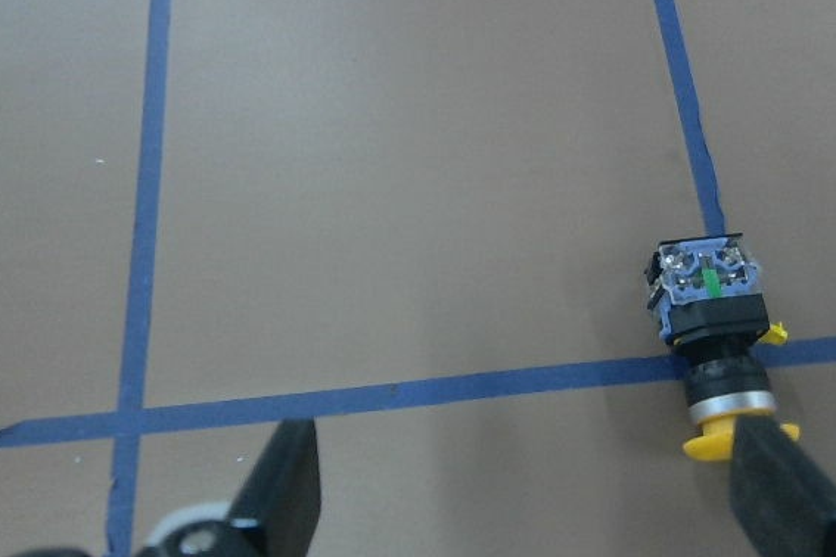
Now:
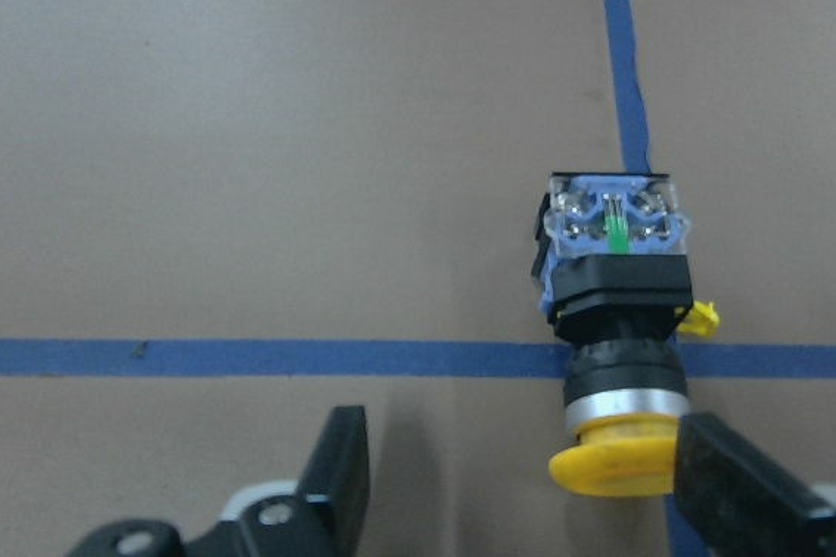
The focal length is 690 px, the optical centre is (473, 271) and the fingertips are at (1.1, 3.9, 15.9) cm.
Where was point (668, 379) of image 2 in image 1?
[759, 383]
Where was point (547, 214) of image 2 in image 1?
[661, 273]
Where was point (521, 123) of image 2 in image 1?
[621, 187]
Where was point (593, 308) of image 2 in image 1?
[702, 338]
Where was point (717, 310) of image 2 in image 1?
[785, 328]
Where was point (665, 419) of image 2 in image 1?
[760, 411]
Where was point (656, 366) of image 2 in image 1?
[751, 375]
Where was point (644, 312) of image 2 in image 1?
[736, 336]
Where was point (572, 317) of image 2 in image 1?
[687, 344]
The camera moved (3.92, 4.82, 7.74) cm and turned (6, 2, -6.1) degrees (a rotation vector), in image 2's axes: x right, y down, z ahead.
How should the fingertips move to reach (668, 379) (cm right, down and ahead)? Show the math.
Same point in image 1: (759, 383)
Lens distortion: small
Corrected for the turn = (759, 383) rotated by (-6, -2, 6.1) degrees = (720, 486)
Shift in y = 486 - 379 = 107 px
Pixels from centre = 486 - 271 = 215 px
Depth = (focal length * move down - pixels from centre * move ahead) / shift = (690 * 4.82 - 215 * 7.74) / 107 = (3325.8 - 1664.1) / 107 = 1661.7 / 107 = 15.5 cm
Right of the camera = (x - centre x) * depth / focal length = (668 - 473) * 15.5 / 690 = 4.4 cm
Down from the camera = (y - centre y) * depth / focal length = (379 - 271) * 15.5 / 690 = 2.4 cm
From the fingertips = (right, down, depth) - fingertips = (4.4, 2.4, 15.5) - (1.1, 3.9, 15.9) = (3.3, -1.5, -0.4) cm
Between the fingers? maybe
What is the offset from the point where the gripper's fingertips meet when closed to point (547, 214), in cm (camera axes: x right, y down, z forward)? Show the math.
Same point in image 1: (661, 273)
Lens distortion: small
Corrected for the turn = (661, 273) rotated by (-6, -2, 6.1) degrees = (632, 364)
Shift in y = 364 - 214 = 150 px
Pixels from centre = 364 - 271 = 93 px
Depth = (focal length * move down - pixels from centre * move ahead) / shift = (690 * 4.82 - 93 * 7.74) / 150 = (3325.8 - 719.82) / 150 = 2605.98 / 150 = 17.4 cm
Right of the camera = (x - centre x) * depth / focal length = (547 - 473) * 17.4 / 690 = 1.9 cm
Down from the camera = (y - centre y) * depth / focal length = (214 - 271) * 17.4 / 690 = -1.4 cm
From the fingertips = (right, down, depth) - fingertips = (1.9, -1.4, 17.4) - (1.1, 3.9, 15.9) = (0.8, -5.3, 1.5) cm
Between the fingers? no
